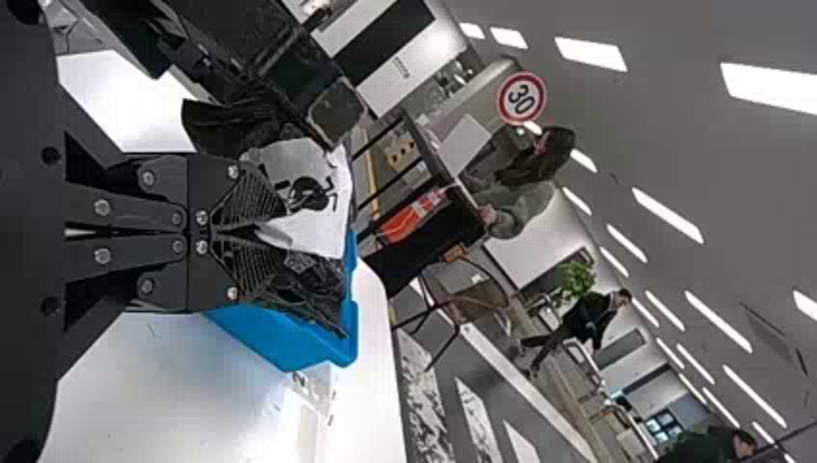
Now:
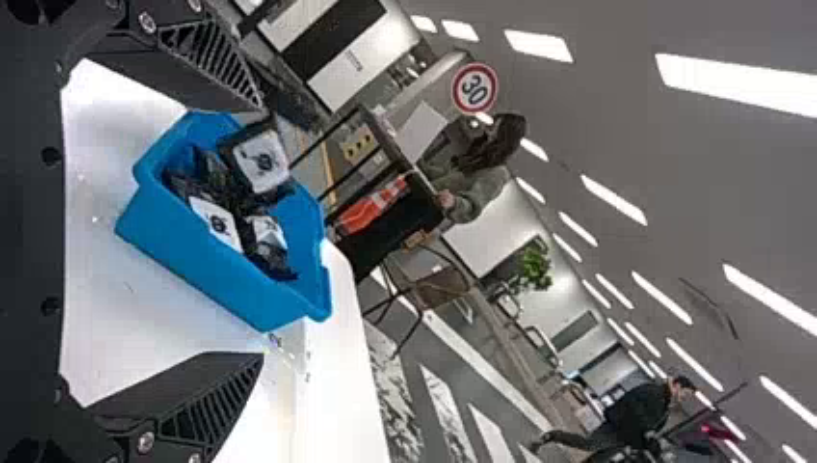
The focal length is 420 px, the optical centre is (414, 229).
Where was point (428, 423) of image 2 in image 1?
[460, 440]
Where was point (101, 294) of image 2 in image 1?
[122, 342]
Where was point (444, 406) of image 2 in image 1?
[477, 422]
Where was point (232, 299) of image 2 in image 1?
[256, 342]
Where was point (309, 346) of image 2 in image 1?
[335, 385]
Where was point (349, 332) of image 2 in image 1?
[378, 365]
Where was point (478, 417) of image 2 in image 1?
[513, 435]
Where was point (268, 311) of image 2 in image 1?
[291, 354]
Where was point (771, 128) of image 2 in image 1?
out of view
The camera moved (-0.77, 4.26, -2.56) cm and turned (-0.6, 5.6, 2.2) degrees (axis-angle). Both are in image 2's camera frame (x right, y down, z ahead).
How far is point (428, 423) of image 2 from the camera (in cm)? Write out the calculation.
Same point in image 1: (460, 440)
Lens distortion: small
Corrected for the turn = (460, 440) rotated by (0.6, -5.6, -2.2) degrees = (427, 432)
Shift in y = 432 - 423 = 9 px, too small to triangulate
Depth by eye: about 256.3 cm
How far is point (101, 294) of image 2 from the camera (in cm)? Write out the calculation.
Same point in image 1: (122, 342)
Lens distortion: small
Corrected for the turn = (122, 342) rotated by (0.6, -5.6, -2.2) degrees = (63, 359)
Shift in y = 359 - 294 = 65 px
Pixels from centre = 359 - 229 = 130 px
Depth = (focal length * move down - pixels from centre * move ahead) / shift = (420 * 4.26 - 130 * (-2.56)) / 65 = (1789.2 - (-332.8)) / 65 = 2122 / 65 = 32.6 cm
